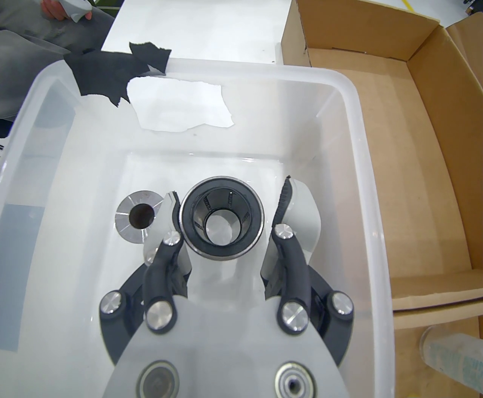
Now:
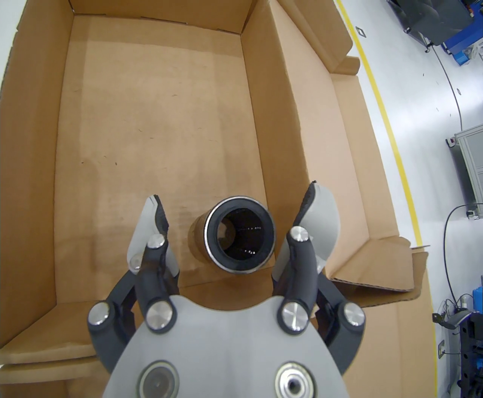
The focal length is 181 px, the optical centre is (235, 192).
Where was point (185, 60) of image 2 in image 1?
[372, 82]
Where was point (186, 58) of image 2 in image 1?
[372, 80]
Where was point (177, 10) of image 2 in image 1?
[365, 43]
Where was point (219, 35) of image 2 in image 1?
[391, 62]
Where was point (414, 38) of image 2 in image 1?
out of view
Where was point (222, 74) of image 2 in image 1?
[402, 93]
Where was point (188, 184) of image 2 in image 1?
[396, 184]
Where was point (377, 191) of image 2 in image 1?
out of view
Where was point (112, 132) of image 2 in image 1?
hidden
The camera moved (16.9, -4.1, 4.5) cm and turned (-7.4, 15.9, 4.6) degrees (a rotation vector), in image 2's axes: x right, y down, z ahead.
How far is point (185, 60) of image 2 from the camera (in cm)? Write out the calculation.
Match in image 1: (372, 82)
Lens distortion: too large to triangulate
Depth: about 21.0 cm
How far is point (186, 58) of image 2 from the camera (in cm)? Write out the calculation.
Match in image 1: (372, 80)
Lens distortion: too large to triangulate
Depth: about 21.1 cm
